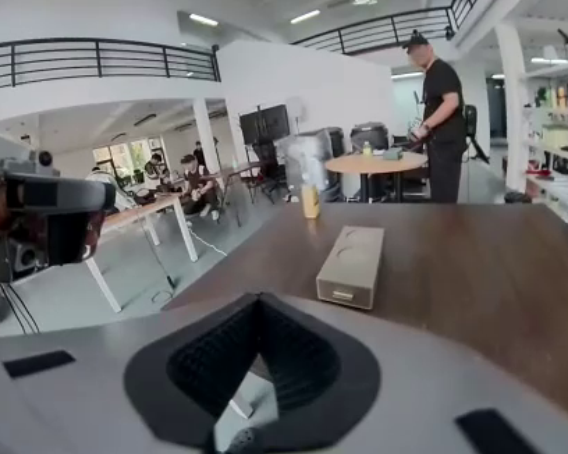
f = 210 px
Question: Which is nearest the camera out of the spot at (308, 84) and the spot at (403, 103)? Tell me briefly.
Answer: The nearer one is the spot at (308, 84).

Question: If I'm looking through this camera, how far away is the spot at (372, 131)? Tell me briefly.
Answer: It's 290cm away.

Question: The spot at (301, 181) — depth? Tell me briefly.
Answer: It's roughly 301cm from the lens.

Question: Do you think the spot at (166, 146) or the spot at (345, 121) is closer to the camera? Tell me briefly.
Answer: I'd say the spot at (345, 121).

